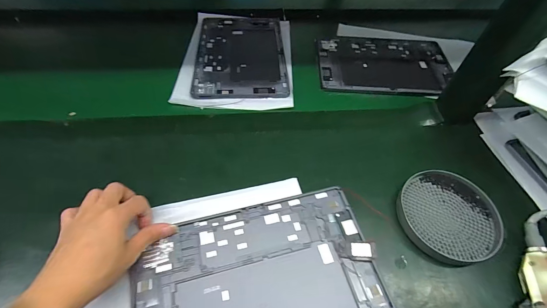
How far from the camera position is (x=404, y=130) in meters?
0.431

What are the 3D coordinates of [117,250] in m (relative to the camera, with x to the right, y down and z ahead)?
(-0.145, 0.090, 0.256)

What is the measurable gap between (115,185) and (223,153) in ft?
0.456

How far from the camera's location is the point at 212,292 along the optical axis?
0.935 ft

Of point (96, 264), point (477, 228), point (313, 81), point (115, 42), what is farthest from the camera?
point (115, 42)

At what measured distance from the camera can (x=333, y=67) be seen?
52.0cm

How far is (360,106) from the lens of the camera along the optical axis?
0.461 m

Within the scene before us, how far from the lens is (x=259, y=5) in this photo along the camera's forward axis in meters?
1.042

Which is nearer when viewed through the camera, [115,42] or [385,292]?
[385,292]

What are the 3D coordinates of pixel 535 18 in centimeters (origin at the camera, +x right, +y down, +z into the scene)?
(28.1, -14.5, 29.5)

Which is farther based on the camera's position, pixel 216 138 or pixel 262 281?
pixel 216 138

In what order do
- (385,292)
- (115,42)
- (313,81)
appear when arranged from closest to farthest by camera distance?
(385,292) → (313,81) → (115,42)

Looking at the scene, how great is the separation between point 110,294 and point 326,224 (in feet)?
0.804

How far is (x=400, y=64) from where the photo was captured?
543 mm

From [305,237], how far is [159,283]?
0.164m

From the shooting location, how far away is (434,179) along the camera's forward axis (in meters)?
0.366

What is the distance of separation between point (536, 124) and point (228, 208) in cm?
41.6

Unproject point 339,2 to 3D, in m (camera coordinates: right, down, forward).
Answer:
(0.224, -0.511, 0.928)

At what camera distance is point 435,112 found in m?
0.439

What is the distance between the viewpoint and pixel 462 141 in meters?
0.425

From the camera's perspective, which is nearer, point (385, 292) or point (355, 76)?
point (385, 292)

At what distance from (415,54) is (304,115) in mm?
308

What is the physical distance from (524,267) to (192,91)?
499mm
